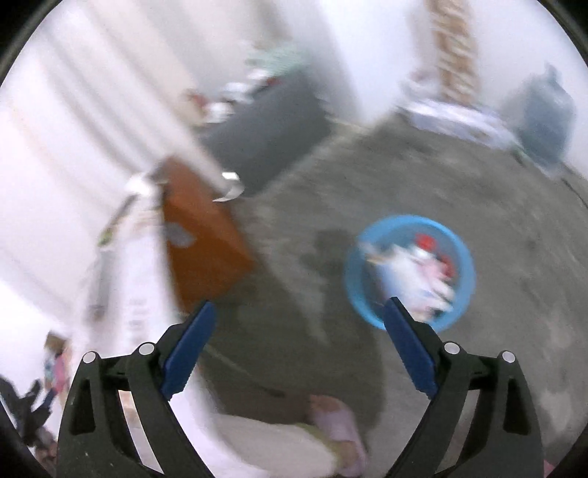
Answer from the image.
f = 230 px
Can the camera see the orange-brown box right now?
yes
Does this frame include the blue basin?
yes
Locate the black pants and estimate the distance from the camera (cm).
I don't see any black pants in this image.
